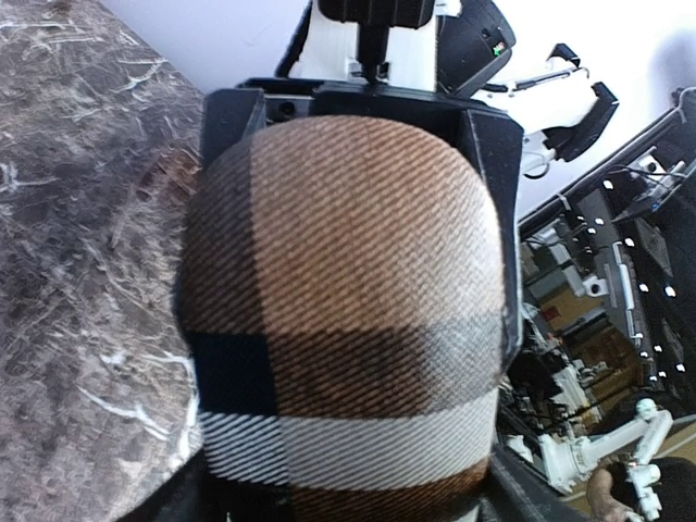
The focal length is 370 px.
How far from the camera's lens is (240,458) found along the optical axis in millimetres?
65

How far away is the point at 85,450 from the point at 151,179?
10.92 inches

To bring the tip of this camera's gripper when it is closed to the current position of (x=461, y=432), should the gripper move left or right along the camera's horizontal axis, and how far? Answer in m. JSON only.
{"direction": "right", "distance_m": 0.021}

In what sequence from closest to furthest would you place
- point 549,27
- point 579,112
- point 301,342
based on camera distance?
1. point 301,342
2. point 579,112
3. point 549,27

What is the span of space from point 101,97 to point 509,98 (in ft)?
1.440

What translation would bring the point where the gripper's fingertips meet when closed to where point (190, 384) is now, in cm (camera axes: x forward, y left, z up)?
(17.8, 12.0, -4.3)

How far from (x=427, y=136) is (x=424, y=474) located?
65 millimetres

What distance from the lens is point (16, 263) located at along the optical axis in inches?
7.83

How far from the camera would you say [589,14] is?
454 mm

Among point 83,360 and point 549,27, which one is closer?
point 83,360

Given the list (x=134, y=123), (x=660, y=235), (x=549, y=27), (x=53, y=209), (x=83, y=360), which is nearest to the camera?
(x=83, y=360)

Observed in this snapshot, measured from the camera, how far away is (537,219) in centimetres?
68.0

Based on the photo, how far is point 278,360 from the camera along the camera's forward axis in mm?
61

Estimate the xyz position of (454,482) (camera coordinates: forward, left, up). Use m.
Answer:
(0.065, -0.024, -0.045)

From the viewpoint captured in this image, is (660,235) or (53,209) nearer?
(53,209)

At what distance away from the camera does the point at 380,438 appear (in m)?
0.062

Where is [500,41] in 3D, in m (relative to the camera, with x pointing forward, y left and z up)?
(0.162, -0.086, 0.117)

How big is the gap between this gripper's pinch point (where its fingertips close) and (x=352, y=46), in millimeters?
139

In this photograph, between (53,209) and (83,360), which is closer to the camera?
(83,360)

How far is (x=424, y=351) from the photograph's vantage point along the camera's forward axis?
61 mm

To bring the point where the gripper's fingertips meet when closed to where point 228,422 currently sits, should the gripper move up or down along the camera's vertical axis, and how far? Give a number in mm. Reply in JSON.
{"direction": "up", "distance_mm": 24}

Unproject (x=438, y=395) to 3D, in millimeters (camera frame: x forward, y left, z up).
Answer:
(62, -18, -24)

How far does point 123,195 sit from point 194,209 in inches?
12.38

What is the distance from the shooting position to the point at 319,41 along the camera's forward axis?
0.418 feet

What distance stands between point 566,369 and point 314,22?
429.1 centimetres

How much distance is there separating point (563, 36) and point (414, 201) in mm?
686

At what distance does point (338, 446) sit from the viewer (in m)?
0.062
